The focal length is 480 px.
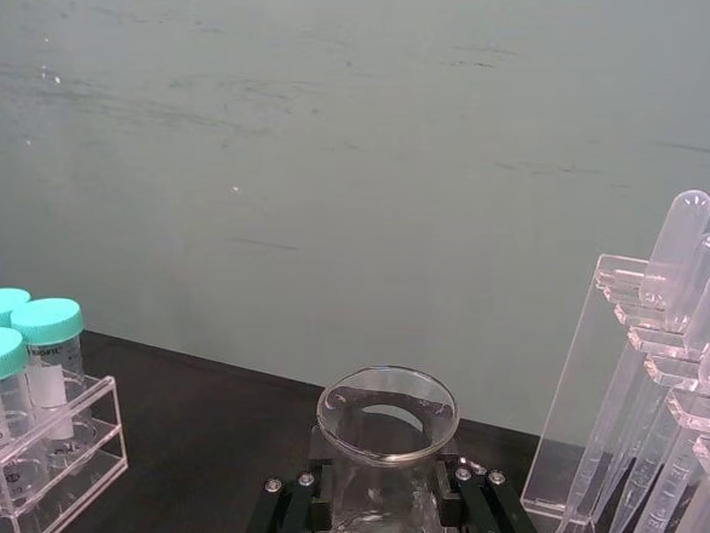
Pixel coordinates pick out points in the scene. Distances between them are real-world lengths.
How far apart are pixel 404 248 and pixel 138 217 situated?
1.552 feet

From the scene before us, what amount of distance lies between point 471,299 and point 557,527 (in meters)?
0.462

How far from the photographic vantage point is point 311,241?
0.779 metres

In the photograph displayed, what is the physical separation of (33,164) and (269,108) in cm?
47.6

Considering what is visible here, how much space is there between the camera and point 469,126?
0.646 meters

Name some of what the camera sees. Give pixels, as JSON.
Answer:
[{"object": "pipette stand", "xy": [653, 384]}]

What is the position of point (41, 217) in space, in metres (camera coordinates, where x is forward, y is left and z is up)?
(0.901, 0.589, 0.092)

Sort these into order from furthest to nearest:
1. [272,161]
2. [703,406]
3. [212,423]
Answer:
[272,161], [212,423], [703,406]

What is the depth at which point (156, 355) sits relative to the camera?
0.446 m

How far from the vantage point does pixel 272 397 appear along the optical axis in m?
0.409

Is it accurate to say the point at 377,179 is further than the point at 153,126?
No

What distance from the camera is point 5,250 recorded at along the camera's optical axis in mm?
960

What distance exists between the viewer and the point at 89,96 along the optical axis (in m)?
0.781

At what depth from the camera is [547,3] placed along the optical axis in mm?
571

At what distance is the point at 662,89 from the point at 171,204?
0.736 metres

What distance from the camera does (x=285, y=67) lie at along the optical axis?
2.241 ft

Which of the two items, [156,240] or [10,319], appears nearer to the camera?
[10,319]

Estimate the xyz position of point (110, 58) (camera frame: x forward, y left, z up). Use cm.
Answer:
(74.7, 37.9, 32.3)
